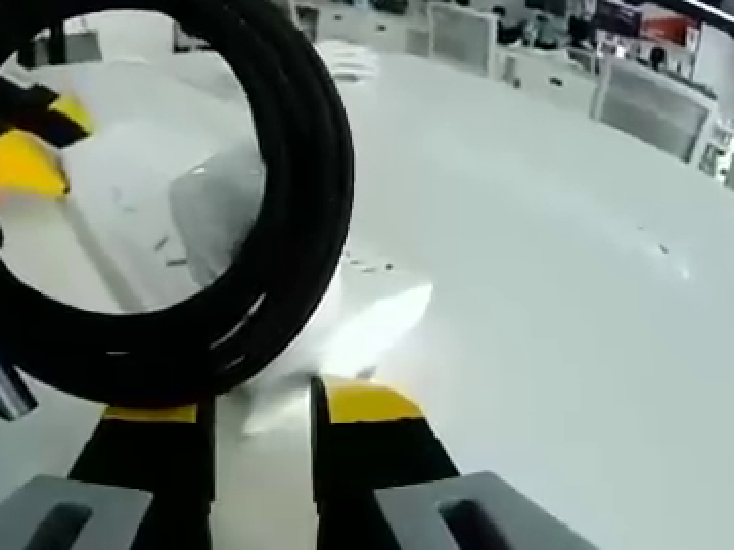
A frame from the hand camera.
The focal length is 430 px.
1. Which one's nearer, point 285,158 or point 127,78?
Point 285,158.
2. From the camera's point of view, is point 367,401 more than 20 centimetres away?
No.
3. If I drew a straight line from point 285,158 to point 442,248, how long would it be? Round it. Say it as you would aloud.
Seventeen centimetres.
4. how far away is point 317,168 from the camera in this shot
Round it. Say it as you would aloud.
Eight centimetres.
